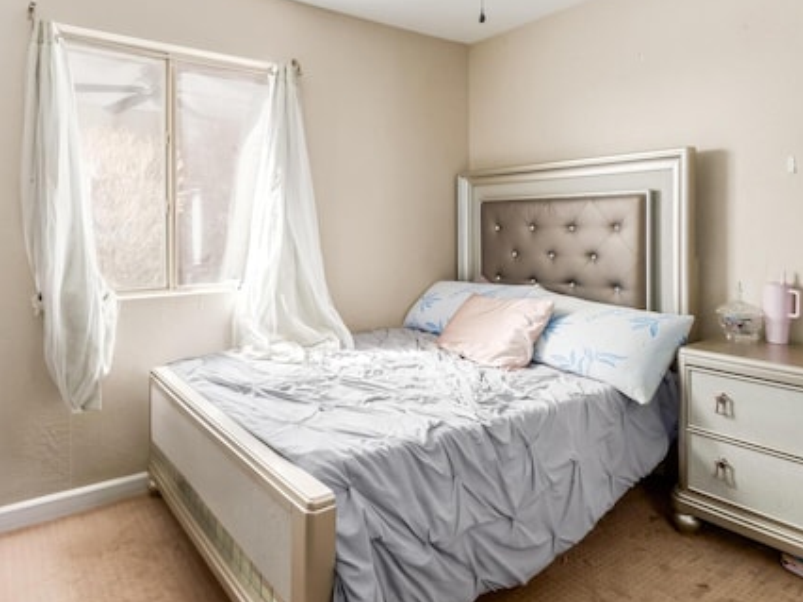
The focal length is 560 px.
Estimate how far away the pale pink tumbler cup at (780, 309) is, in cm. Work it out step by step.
Endpoints: (782, 281), (782, 344)
True size ≈ 24.0 cm
Size in pixels = 344 − 281 = 63 px
Depth = focal length × true size / size in pixels = 560 × 24.0 / 63 = 213.3 cm
